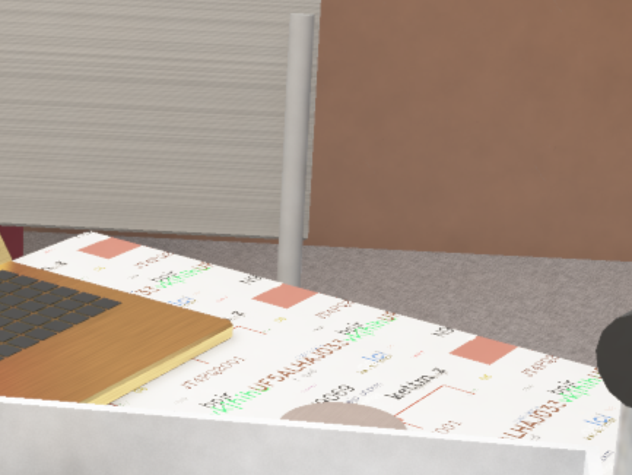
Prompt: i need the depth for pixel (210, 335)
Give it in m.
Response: 1.32 meters

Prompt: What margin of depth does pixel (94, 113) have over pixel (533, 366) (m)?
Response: 0.84 meters

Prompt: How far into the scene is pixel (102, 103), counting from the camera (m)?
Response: 2.17 meters

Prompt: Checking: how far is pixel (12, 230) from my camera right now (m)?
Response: 2.31 meters

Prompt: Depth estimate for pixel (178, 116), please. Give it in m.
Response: 2.17 meters

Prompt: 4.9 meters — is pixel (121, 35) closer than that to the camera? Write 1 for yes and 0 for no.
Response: 1

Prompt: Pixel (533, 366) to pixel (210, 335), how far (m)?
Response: 0.23 meters

